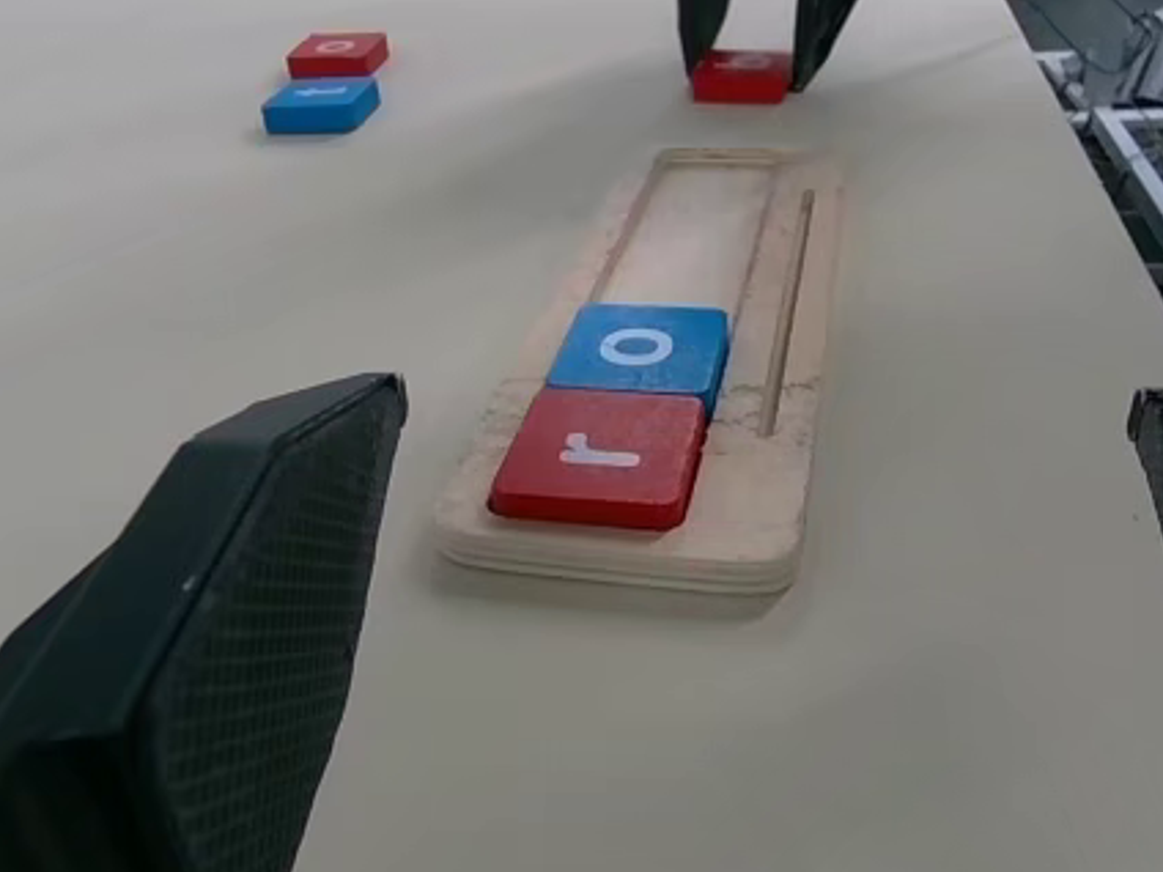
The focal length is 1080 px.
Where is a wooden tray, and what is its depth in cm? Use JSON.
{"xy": [733, 228], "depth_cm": 26.6}
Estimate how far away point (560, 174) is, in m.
0.307
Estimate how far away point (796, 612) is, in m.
0.160
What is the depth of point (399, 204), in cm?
29.5
